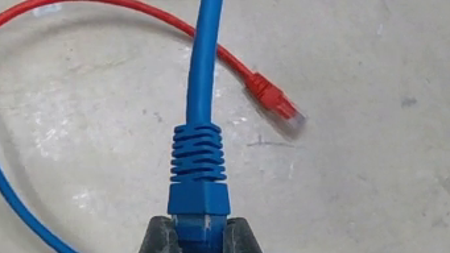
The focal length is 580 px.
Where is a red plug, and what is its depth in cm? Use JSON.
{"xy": [263, 88], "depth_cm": 34.1}
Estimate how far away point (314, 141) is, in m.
0.347
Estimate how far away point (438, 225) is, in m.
0.342
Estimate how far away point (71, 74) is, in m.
0.336
